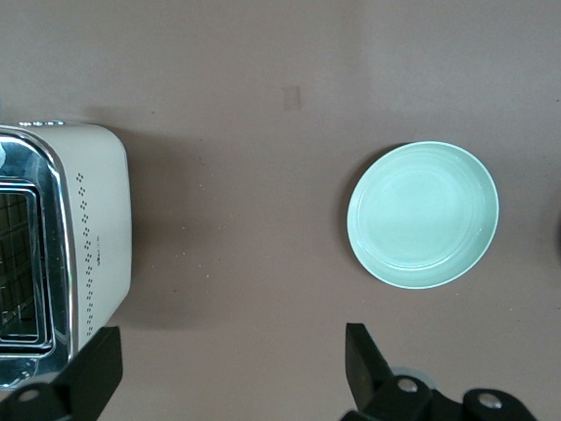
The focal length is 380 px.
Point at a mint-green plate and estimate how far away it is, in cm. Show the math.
Pixel: (423, 210)
Edge pixels: (348, 214), (497, 214)
Size in pixels = 497 - 348 = 149 px
Actual size ≈ 19.9 cm
Depth = focal length × actual size / size in pixels = 380 × 19.9 / 149 = 50.8 cm
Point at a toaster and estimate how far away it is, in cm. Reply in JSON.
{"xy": [37, 229], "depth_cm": 32.4}
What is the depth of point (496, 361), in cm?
56.0
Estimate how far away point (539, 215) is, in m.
0.518
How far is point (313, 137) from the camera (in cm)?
49.4
